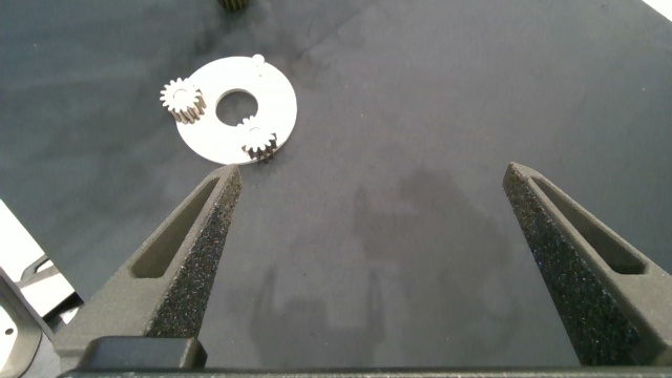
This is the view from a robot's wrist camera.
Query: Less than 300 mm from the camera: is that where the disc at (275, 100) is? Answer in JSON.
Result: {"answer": false}
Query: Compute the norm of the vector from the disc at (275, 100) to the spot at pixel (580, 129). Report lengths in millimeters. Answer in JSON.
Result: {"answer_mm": 382}
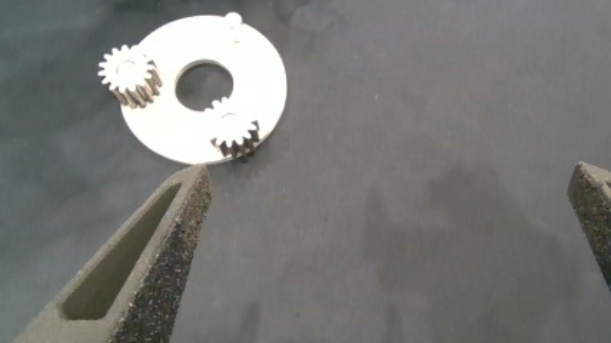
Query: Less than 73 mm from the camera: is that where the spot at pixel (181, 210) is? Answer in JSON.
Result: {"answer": false}
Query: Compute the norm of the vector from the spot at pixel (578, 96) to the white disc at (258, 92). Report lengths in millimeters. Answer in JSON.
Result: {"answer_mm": 288}
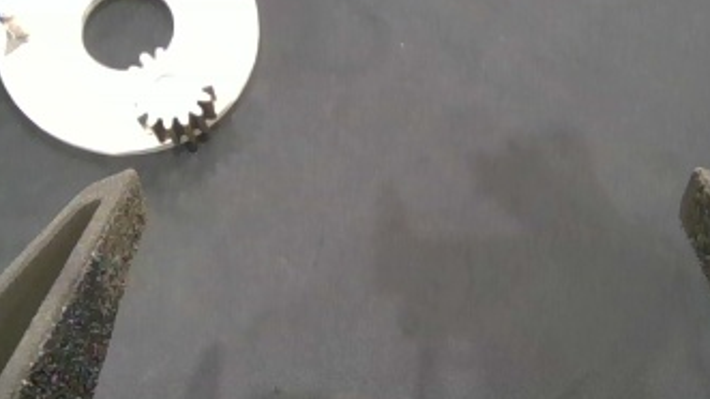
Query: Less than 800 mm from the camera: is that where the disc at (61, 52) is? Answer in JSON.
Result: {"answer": true}
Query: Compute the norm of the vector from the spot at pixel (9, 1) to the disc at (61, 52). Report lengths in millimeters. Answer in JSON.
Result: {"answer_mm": 34}
